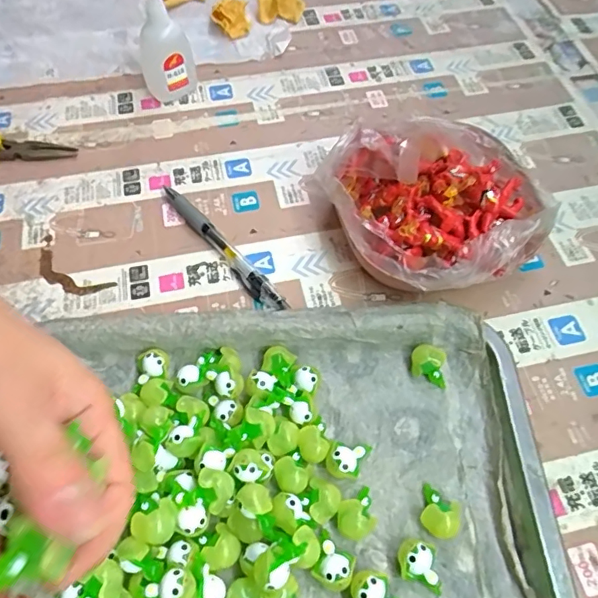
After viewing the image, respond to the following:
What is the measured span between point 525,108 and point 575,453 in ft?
1.02

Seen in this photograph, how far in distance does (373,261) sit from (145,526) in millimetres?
197

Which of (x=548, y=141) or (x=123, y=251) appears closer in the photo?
(x=123, y=251)

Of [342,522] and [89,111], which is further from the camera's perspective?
[89,111]

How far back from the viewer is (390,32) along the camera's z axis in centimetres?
52.3

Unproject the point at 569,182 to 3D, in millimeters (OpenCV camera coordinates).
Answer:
(224, -97, 424)

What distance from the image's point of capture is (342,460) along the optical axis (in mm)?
278

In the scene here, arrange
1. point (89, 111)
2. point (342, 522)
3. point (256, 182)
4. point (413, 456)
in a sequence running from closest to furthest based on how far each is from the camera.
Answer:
point (342, 522) < point (413, 456) < point (256, 182) < point (89, 111)

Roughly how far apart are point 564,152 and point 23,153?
1.459 ft

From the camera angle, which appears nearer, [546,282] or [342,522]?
[342,522]

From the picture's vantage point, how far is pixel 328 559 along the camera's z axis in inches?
10.11

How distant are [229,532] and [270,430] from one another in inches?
2.16

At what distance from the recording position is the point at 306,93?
469mm

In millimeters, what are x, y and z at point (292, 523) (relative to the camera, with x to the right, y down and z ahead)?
(-4, 115, 262)

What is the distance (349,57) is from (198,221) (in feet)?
0.82

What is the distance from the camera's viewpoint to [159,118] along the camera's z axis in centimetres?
44.6

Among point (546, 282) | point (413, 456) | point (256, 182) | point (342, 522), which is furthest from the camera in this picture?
point (256, 182)

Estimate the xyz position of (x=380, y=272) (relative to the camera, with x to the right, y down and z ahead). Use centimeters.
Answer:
(5.2, -1.7, 32.8)

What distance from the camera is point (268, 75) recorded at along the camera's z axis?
0.48 meters

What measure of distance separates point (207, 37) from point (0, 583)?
501mm

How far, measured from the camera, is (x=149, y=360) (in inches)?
12.09

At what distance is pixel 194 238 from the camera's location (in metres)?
0.38

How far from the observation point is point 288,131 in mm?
444
